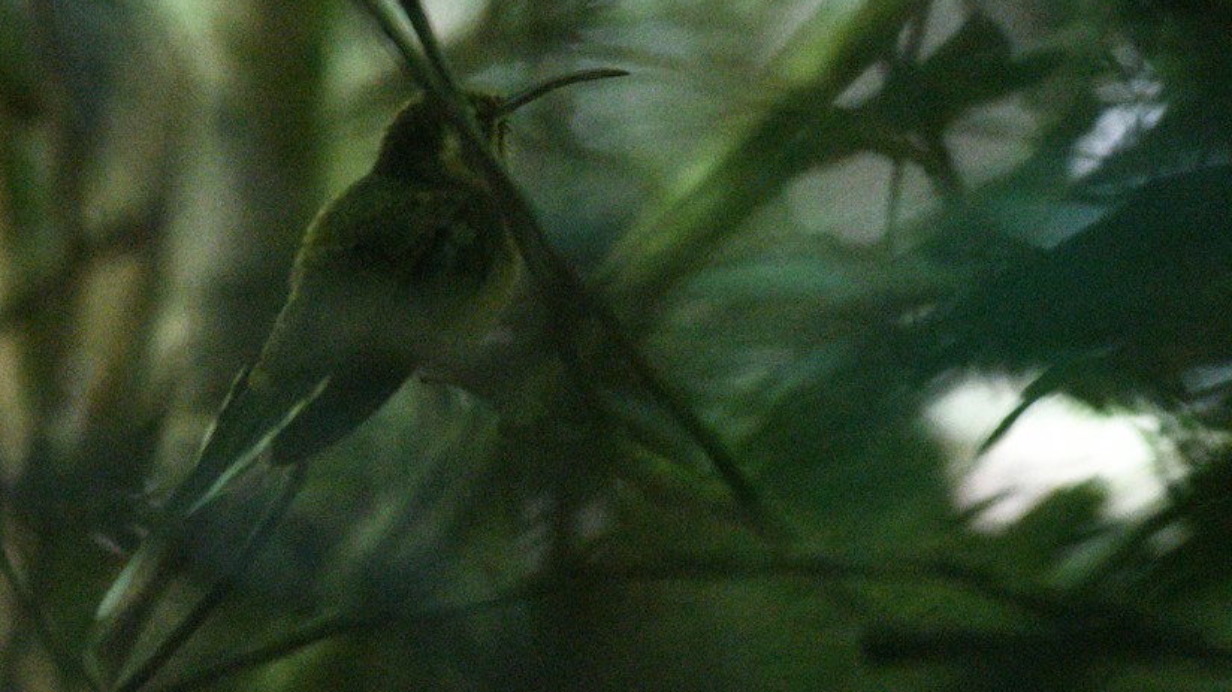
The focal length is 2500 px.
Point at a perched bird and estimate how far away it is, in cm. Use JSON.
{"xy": [355, 317], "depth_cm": 47.6}
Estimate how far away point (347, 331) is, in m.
0.473
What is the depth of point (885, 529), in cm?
39.0
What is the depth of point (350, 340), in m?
0.471
